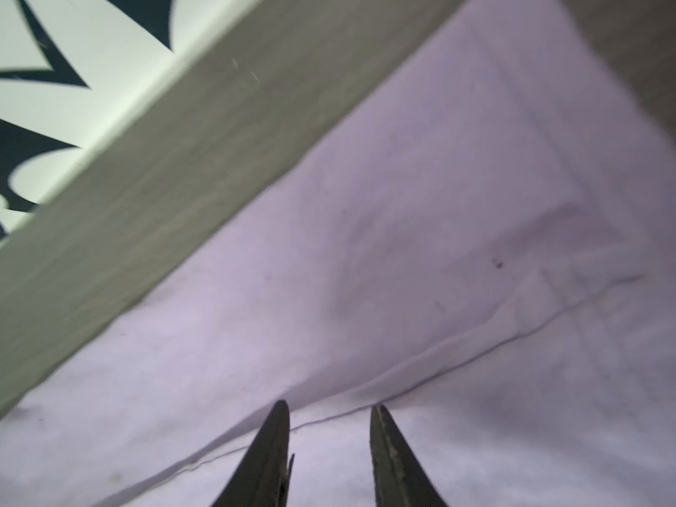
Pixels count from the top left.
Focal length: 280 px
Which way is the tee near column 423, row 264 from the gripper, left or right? Right
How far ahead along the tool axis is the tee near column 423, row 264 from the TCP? 36 mm
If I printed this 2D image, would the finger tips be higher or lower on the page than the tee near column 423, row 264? Lower
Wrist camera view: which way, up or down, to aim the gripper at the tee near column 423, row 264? Up
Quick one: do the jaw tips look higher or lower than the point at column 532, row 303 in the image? Lower
